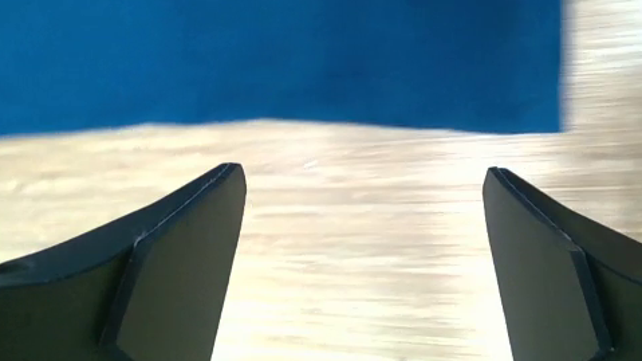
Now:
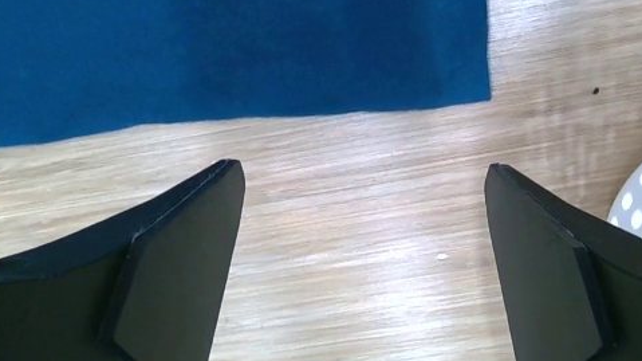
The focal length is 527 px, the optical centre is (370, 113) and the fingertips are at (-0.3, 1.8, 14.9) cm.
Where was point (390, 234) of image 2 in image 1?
[459, 249]
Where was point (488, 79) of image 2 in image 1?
[557, 117]
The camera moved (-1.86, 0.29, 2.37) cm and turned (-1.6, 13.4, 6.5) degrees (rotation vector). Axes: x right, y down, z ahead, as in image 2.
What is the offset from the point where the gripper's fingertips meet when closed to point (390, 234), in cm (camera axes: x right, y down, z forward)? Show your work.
In image 1: (459, 249)
Lens distortion: small
With the camera's turn undone = (459, 249) rotated by (1.6, -13.4, -6.5) degrees = (349, 228)
Parallax in x = 349 - 390 = -41 px
Pixels from centre = 349 - 370 = -21 px
Depth = (focal length · move right - pixels from centre · move ahead) / parallax = (527 · (-1.86) - (-21) · 2.37) / (-41) = (-980.22 - (-49.77)) / (-41) = -930.45 / (-41) = 22.7 cm
Right of the camera = (x - centre x) · depth / focal length = (390 - 370) · 22.7 / 527 = 0.9 cm
Down from the camera = (y - centre y) · depth / focal length = (234 - 113) · 22.7 / 527 = 5.2 cm
Offset = (right, down, depth) - fingertips = (0.9, 5.2, 22.7) - (-0.3, 1.8, 14.9) = (1.2, 3.4, 7.8) cm
Between the fingers? no
